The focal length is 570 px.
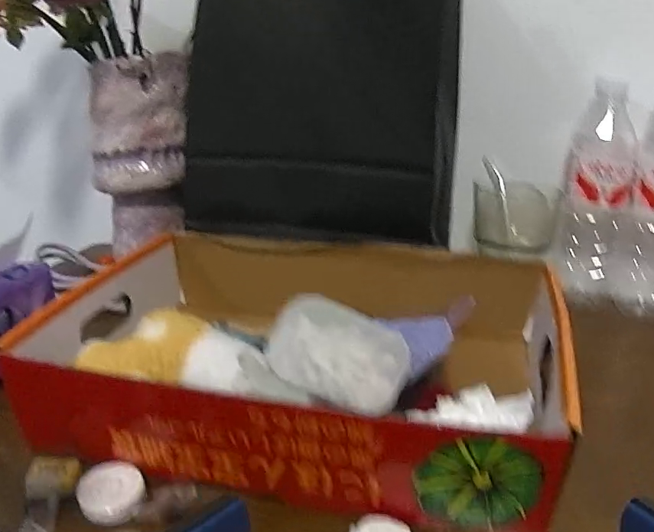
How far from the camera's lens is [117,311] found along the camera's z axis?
0.44 metres

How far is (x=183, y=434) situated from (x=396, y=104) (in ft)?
1.06

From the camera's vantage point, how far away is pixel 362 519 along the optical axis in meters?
0.27

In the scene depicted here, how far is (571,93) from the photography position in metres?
0.52

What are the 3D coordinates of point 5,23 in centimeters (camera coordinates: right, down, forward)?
(-36.0, -27.6, 51.1)

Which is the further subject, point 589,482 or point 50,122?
point 50,122

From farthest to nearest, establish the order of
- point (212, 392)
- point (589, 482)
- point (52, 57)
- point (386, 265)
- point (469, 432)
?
point (52, 57) > point (386, 265) > point (589, 482) > point (212, 392) > point (469, 432)

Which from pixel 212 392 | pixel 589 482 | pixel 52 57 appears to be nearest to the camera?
pixel 212 392

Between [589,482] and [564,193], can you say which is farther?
[564,193]

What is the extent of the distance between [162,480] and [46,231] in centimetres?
69.0

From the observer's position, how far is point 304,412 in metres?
0.25

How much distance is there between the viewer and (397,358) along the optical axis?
0.924 ft

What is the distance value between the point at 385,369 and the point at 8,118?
84.3 cm

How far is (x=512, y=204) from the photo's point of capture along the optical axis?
0.54 metres

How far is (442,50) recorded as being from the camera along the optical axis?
0.44 meters

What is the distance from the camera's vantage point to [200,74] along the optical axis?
53.9cm

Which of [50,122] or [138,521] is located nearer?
[138,521]

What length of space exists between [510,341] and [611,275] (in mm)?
160

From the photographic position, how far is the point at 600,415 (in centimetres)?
35.1

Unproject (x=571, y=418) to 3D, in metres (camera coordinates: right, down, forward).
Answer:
(0.107, 0.066, 0.228)

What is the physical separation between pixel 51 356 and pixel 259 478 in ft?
0.61

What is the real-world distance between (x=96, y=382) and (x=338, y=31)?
0.36 meters

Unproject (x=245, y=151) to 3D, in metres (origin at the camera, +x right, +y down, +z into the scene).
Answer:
(-0.081, -0.112, 0.546)
